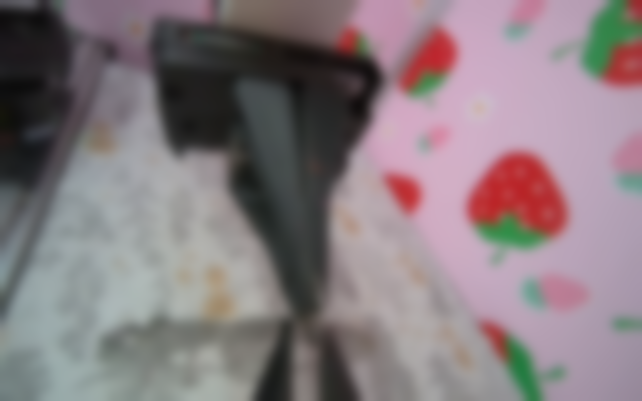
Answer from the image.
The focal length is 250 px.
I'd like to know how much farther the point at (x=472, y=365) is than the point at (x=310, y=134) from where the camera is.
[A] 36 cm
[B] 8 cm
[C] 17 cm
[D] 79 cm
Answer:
A
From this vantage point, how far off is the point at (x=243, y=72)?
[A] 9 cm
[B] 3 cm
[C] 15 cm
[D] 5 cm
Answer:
A
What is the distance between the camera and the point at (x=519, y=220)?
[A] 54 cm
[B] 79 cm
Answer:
A
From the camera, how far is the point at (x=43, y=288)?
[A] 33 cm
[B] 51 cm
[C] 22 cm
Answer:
C
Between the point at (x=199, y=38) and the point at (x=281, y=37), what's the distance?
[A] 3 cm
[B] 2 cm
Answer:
A
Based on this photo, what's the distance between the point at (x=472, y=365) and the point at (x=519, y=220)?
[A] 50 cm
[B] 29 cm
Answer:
B
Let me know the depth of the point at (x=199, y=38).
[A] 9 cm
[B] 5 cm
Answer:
A
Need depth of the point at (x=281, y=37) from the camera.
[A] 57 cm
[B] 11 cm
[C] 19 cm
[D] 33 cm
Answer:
B
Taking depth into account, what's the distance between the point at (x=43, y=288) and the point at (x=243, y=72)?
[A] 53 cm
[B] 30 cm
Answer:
B
